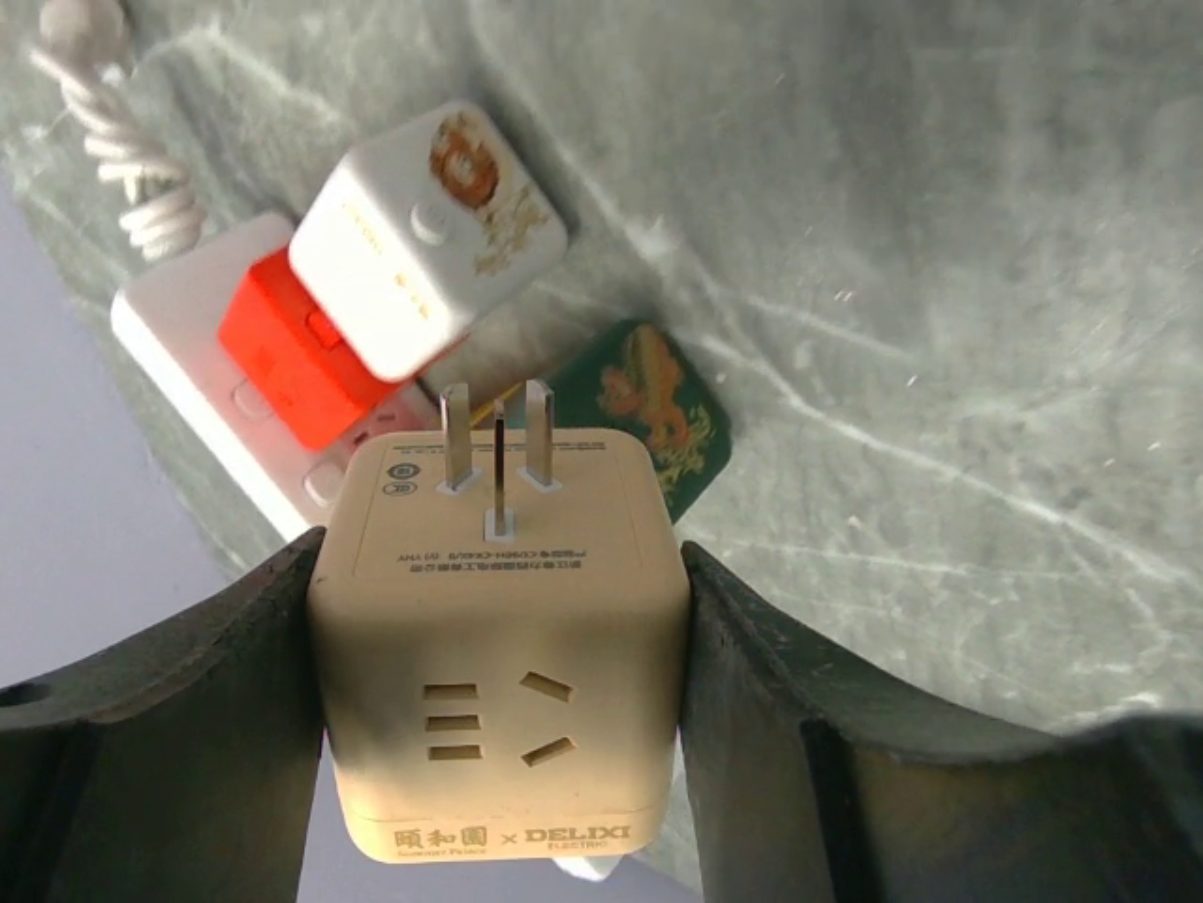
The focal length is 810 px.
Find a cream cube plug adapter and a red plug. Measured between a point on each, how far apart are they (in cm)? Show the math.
Cream cube plug adapter: pixel (500, 659), depth ≈ 11.5 cm
Red plug: pixel (297, 348), depth ≈ 26.5 cm
Difference in the image plane ≈ 9.8 cm
Depth difference = 26.5 − 11.5 = 15.0 cm
Total distance = √(difference in the image plane² + depth difference²) = √(9.8² + 15.0²) = 17.9 cm
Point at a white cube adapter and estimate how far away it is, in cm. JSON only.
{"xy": [425, 236], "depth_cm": 22.2}
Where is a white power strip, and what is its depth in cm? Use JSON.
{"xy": [194, 358], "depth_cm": 30.0}
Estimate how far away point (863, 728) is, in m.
0.067
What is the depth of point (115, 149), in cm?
30.0
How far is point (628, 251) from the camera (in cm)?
25.0
